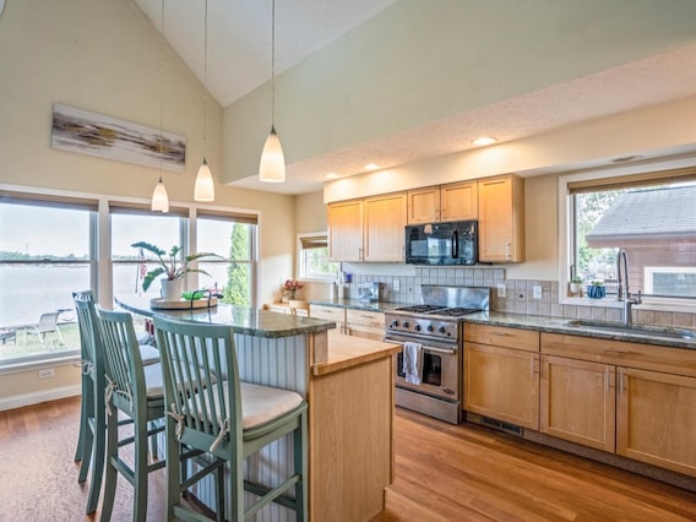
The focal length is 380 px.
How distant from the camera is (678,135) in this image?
2.58 metres

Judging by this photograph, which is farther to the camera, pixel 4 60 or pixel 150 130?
pixel 150 130

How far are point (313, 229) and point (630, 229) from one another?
3.76 m

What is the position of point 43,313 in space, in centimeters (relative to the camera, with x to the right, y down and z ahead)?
(-312, 53, 378)

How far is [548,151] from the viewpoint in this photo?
124 inches

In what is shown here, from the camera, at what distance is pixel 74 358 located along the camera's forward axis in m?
3.93

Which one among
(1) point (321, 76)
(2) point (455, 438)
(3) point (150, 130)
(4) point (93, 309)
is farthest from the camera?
(3) point (150, 130)

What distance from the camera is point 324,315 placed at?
4.61m

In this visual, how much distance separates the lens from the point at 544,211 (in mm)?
3497

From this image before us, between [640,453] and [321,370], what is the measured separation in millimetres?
2292

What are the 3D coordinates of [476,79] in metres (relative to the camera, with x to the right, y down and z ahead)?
(0.87, -1.25, 2.64)

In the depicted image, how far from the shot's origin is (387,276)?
15.4 feet

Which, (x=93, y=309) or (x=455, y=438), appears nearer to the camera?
(x=93, y=309)

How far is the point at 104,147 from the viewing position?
13.3ft

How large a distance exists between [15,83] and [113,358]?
3.39m

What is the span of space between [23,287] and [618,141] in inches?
210

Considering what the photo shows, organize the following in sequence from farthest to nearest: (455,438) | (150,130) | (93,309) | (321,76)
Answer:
(150,130) > (321,76) > (455,438) > (93,309)

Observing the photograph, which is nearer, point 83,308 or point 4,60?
point 83,308

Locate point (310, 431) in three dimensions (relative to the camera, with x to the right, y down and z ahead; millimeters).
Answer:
(-172, 778, 1729)

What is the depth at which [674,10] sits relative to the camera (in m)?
1.97

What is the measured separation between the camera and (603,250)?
3331 mm

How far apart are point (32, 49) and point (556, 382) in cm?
554

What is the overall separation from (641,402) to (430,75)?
2662 mm
